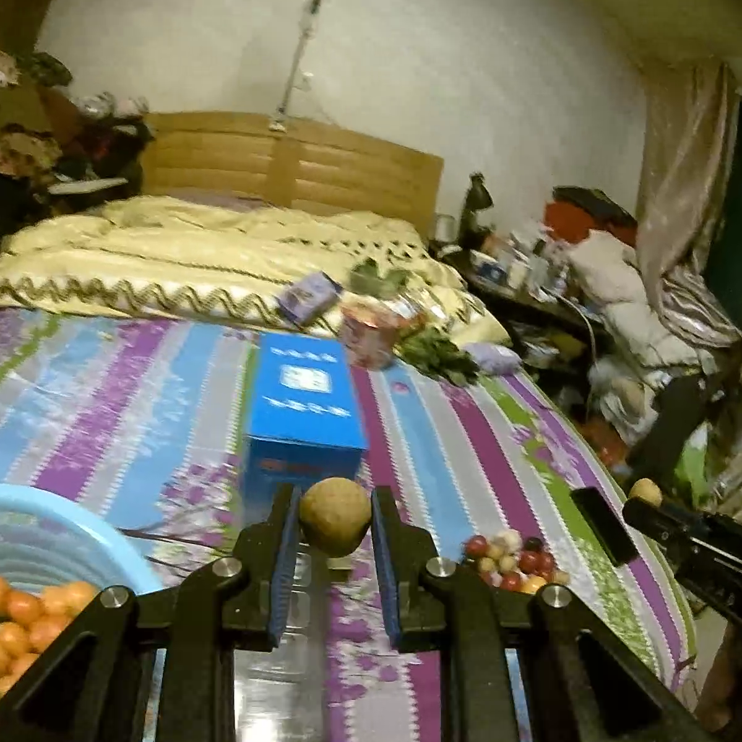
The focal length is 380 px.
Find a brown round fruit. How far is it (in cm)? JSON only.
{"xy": [335, 524], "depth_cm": 10.6}
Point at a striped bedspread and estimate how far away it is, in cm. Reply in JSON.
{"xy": [106, 414], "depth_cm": 48.0}
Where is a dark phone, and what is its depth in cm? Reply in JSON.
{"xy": [604, 532], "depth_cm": 46.6}
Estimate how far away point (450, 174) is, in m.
1.599
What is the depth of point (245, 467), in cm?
25.4
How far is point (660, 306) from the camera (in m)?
1.082
